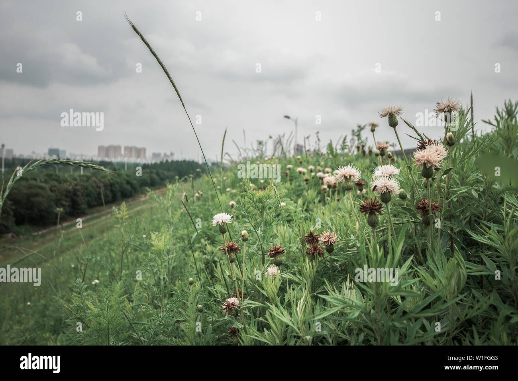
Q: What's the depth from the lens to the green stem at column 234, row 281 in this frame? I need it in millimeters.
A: The depth is 421 mm.
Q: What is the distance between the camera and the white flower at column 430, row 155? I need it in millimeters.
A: 396 mm from the camera.
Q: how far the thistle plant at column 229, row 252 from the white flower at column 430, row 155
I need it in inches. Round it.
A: Looks like 12 in.
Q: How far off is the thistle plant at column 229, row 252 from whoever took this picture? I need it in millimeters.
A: The camera is 445 mm from the thistle plant at column 229, row 252.
